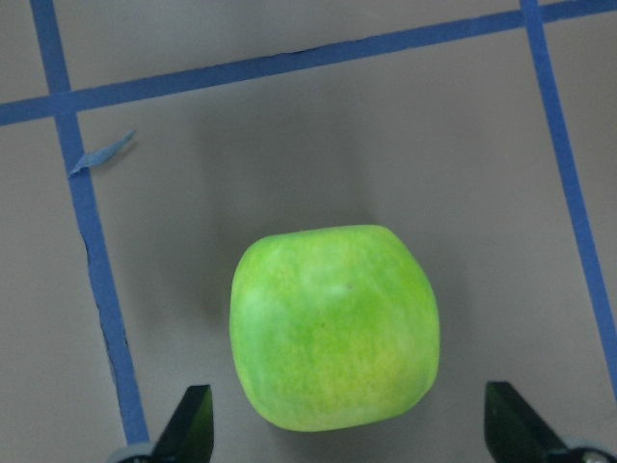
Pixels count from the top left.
### Gripper pointing at the green apple with under 40 mm of offset from its axis?
Yep.

